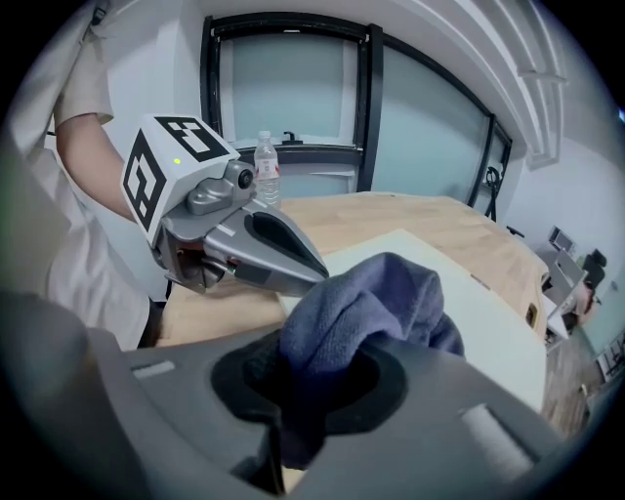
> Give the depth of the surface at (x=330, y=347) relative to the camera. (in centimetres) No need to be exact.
Around 6cm
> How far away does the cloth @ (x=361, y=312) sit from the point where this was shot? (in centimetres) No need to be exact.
Around 7cm
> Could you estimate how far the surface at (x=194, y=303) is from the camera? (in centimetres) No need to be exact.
Around 19cm
